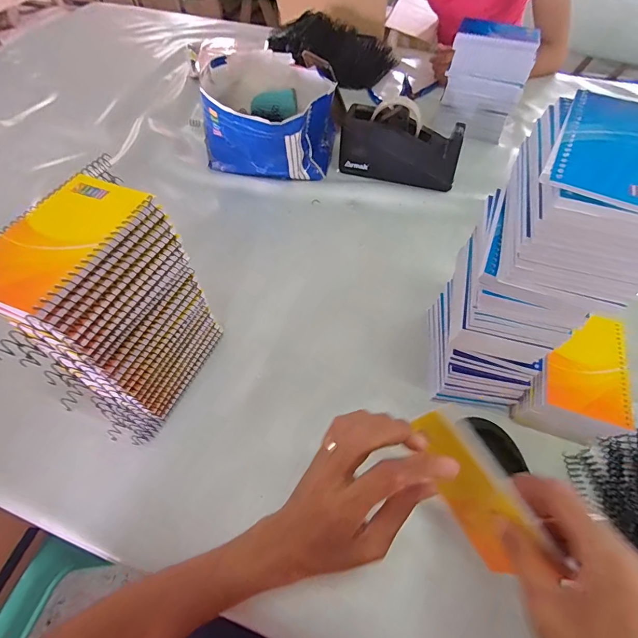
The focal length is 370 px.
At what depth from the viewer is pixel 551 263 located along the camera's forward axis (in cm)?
25.6

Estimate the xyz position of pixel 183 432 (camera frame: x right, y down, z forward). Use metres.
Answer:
(-0.152, 0.127, 0.417)

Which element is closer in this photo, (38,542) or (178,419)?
(178,419)

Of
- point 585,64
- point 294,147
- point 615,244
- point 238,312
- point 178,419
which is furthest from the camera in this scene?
point 585,64

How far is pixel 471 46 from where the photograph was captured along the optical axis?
61.5 centimetres

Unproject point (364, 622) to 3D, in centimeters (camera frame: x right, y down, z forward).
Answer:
(4.0, 26.5, 32.5)

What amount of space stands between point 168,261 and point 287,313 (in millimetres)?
190

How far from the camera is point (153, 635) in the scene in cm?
27.9

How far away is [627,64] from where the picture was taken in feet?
6.019

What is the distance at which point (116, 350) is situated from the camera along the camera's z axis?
327mm

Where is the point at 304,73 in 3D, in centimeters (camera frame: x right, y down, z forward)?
(-2.5, -42.6, 64.6)

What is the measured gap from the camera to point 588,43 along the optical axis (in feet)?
6.412

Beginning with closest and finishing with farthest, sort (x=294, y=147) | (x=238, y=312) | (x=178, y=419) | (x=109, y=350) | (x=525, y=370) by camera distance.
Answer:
(x=109, y=350) → (x=525, y=370) → (x=178, y=419) → (x=238, y=312) → (x=294, y=147)

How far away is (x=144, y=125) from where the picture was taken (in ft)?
2.464

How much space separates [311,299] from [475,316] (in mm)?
236

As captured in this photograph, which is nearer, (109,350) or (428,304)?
(109,350)

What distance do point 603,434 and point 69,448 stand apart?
567 millimetres

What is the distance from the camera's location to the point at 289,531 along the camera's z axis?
0.270 metres

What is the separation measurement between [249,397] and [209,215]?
0.314m

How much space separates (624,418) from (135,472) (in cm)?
49.4

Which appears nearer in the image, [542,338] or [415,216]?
[542,338]

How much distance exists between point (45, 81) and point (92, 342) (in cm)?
91.4

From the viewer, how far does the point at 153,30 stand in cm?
104.2
